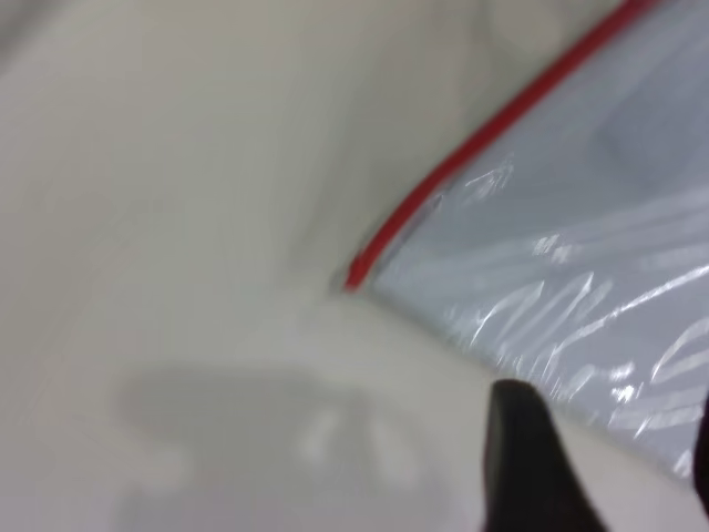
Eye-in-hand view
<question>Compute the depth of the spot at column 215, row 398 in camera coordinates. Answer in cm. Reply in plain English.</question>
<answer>Along the camera's viewing axis, the spot at column 215, row 398 is 34.4 cm out.</answer>
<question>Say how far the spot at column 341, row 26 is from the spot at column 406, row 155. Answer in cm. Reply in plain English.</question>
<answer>The Euclidean distance from the spot at column 341, row 26 to the spot at column 406, row 155 measures 7.6 cm.</answer>
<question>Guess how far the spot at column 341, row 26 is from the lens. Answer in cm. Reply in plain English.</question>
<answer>From the lens, the spot at column 341, row 26 is about 35.8 cm away.</answer>
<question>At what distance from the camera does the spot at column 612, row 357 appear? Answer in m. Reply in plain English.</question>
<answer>The range from the camera to the spot at column 612, row 357 is 0.361 m.</answer>
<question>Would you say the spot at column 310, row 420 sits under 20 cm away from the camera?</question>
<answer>nope</answer>
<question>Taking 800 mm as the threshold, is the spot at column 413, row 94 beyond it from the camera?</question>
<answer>nope</answer>
